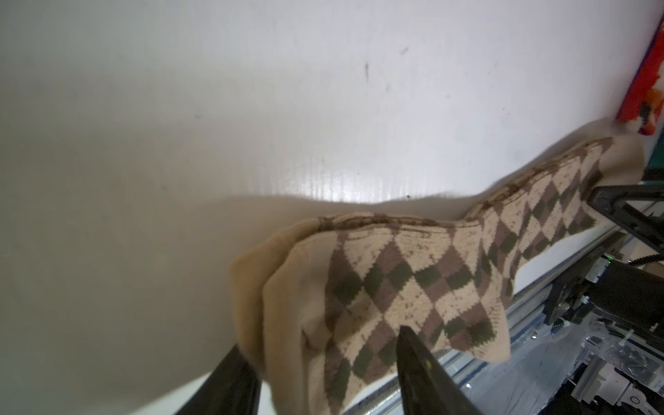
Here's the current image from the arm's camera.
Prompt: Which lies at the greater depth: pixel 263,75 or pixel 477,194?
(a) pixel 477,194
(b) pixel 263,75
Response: a

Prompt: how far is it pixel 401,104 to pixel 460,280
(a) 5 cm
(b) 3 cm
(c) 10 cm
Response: c

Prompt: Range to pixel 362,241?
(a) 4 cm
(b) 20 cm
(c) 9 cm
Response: c

